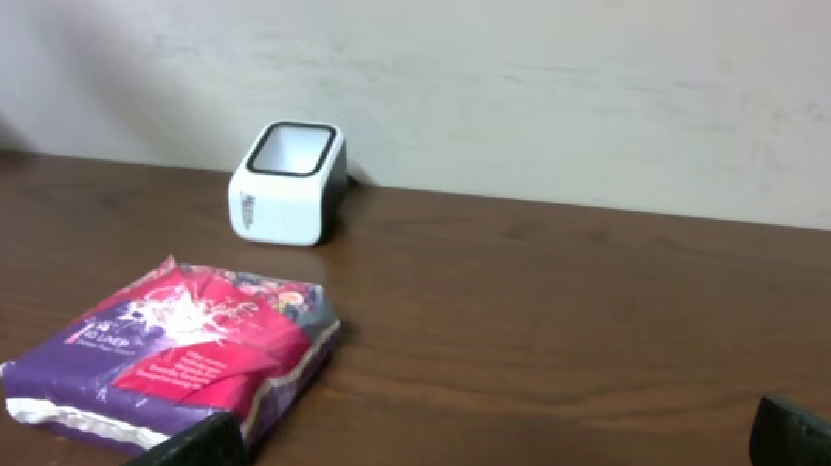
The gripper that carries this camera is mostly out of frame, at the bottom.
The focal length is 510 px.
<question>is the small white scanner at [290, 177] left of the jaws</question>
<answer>Yes.</answer>
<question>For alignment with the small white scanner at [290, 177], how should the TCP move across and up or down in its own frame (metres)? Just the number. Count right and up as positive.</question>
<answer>[-0.184, -0.045]</answer>
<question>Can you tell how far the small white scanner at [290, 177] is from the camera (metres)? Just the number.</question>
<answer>0.462</answer>
